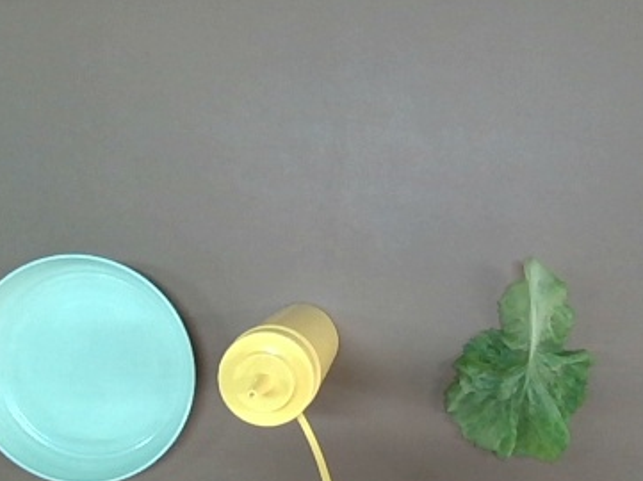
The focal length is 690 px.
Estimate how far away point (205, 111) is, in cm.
57.8
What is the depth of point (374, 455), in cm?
60.6
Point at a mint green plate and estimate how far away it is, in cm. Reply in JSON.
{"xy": [82, 367], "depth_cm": 59.5}
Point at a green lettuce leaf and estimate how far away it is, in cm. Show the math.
Pixel: (524, 382)
Opposite edges: (495, 451), (555, 277)
Size in the image = sqrt((555 - 495)^2 + (451 - 277)^2) = 184 px
Physical size: about 15.7 cm
Distance = focal length * physical size / size in the image = 690 * 15.7 / 184 = 58.9 cm
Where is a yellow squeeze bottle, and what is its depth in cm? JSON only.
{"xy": [278, 371], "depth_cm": 42.5}
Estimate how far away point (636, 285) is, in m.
0.586
